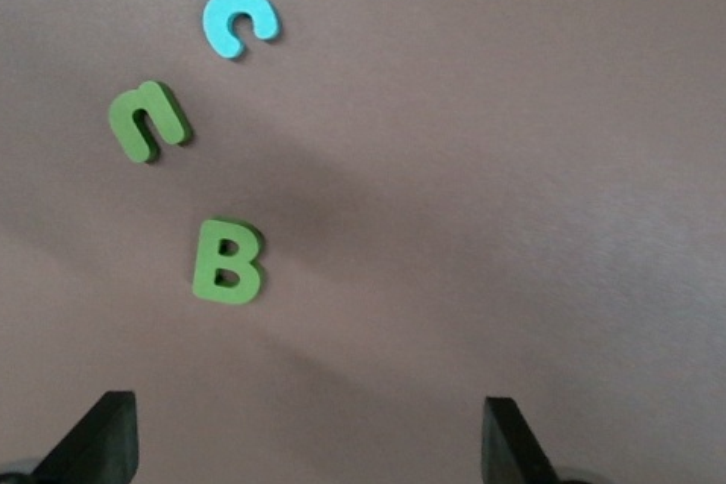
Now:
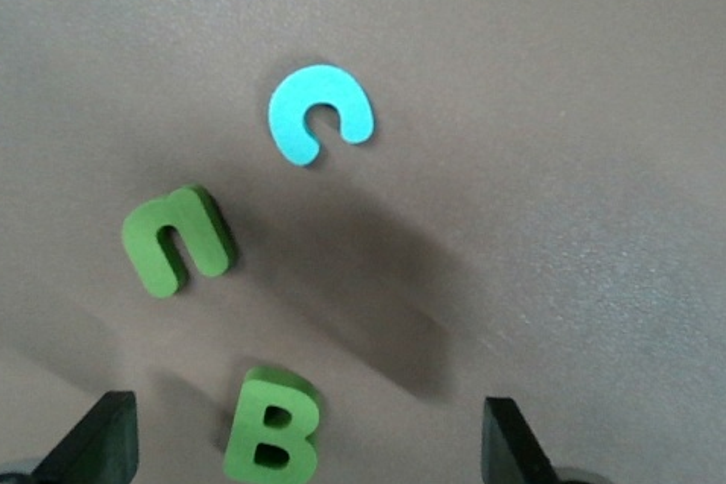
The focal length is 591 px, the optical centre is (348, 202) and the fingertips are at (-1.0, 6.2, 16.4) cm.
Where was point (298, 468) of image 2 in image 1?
[246, 285]
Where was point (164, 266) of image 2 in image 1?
[139, 138]
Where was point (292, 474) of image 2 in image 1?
[242, 290]
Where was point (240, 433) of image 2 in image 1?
[202, 261]
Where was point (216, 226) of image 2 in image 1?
[174, 108]
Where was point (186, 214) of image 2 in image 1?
[152, 100]
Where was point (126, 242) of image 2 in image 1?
[111, 122]
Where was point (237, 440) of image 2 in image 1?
[201, 267]
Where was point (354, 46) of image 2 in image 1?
out of view
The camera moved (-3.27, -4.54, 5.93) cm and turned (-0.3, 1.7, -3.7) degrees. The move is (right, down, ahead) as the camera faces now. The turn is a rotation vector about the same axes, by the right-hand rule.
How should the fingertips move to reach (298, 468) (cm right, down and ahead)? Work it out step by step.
Same point in image 1: (246, 285)
Lens distortion: small
Without the rotation = (246, 285) rotated by (0.3, -1.7, 3.7) degrees = (223, 275)
Parallax in y = 275 - 468 = -193 px
Pixels from centre = 275 - 202 = 73 px
Depth = (focal length * move down - pixels from centre * move ahead) / parallax = (591 * (-4.54) - 73 * 5.93) / (-193) = (-2683.14 - 432.89) / (-193) = -3116.03 / (-193) = 16.1 cm
Right of the camera = (x - centre x) * depth / focal length = (298 - 348) * 16.1 / 591 = -1.4 cm
Down from the camera = (y - centre y) * depth / focal length = (468 - 202) * 16.1 / 591 = 7.2 cm
Offset = (right, down, depth) - fingertips = (-1.4, 7.2, 16.1) - (-1.0, 6.2, 16.4) = (-0.4, 1.0, -0.3) cm
Would the fingertips close on that exact spot? maybe
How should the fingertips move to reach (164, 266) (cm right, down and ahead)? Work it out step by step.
Same point in image 1: (139, 138)
Lens distortion: small
Without the rotation = (139, 138) rotated by (0.3, -1.7, 3.7) degrees = (124, 120)
Parallax in y = 120 - 266 = -146 px
Pixels from centre = 120 - 202 = -82 px
Depth = (focal length * move down - pixels from centre * move ahead) / parallax = (591 * (-4.54) - (-82) * 5.93) / (-146) = (-2683.14 - (-486.26)) / (-146) = -2196.88 / (-146) = 15.0 cm
Right of the camera = (x - centre x) * depth / focal length = (164 - 348) * 15.0 / 591 = -4.7 cm
Down from the camera = (y - centre y) * depth / focal length = (266 - 202) * 15.0 / 591 = 1.6 cm
Offset = (right, down, depth) - fingertips = (-4.7, 1.6, 15.0) - (-1.0, 6.2, 16.4) = (-3.7, -4.6, -1.4) cm
Would the fingertips close on that exact spot? no
